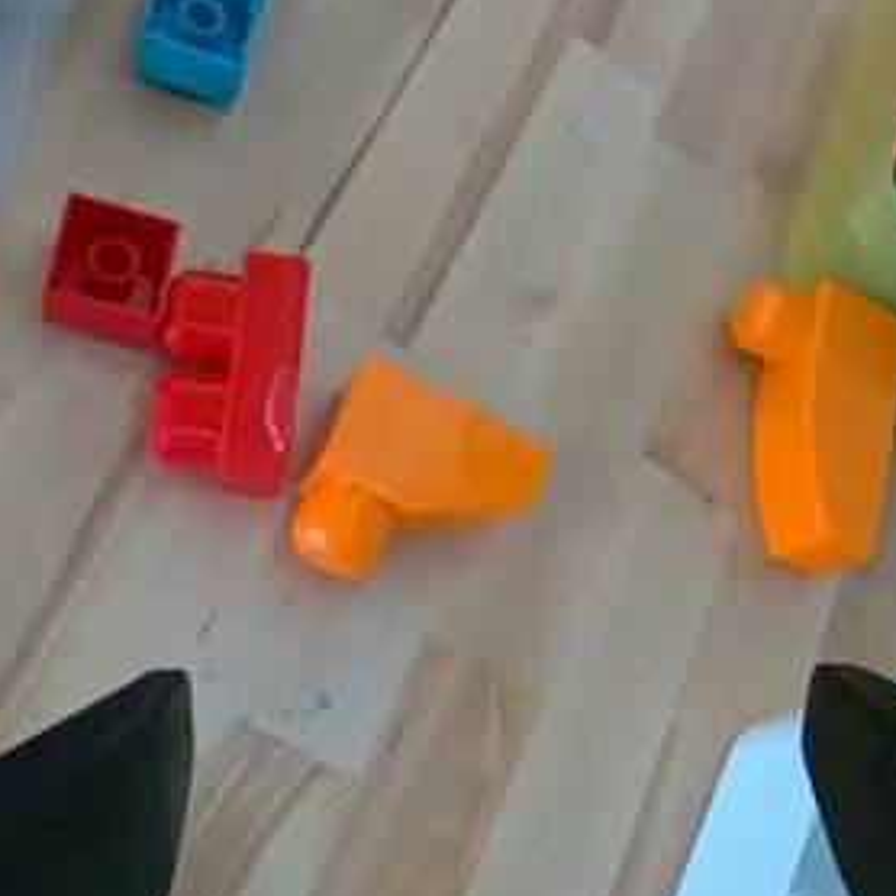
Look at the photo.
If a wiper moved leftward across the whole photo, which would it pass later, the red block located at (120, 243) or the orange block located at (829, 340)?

the red block

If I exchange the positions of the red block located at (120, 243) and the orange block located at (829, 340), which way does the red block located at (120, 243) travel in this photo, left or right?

right

